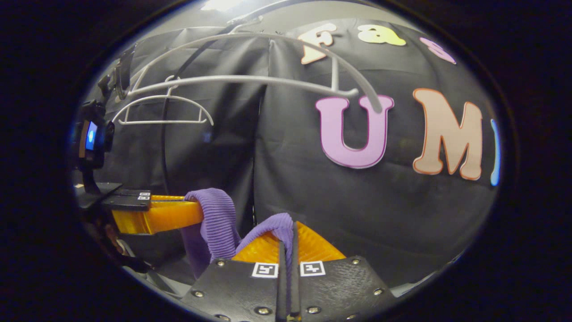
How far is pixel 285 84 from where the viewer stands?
0.393ft

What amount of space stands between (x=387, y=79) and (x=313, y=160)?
46.9cm

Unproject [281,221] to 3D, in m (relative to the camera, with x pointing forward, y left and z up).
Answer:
(0.117, 0.005, -0.057)

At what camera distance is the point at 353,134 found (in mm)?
452

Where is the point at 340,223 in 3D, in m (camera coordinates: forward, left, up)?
(0.495, -0.215, -0.269)

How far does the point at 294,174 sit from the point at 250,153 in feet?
0.879

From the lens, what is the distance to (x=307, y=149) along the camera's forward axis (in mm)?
580

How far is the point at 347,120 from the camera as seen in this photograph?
0.456 meters

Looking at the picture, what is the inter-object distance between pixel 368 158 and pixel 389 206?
20.9 cm

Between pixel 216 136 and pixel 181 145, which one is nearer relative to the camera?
pixel 181 145

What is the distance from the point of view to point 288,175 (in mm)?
644

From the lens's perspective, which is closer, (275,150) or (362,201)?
(362,201)

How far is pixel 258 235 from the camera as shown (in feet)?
0.344

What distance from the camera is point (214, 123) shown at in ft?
1.770

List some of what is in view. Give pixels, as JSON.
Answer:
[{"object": "bare white hanger", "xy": [268, 80]}]

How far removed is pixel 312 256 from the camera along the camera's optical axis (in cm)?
7.3

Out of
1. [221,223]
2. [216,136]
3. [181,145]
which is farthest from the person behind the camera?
[216,136]

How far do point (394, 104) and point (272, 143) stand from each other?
22.40 inches
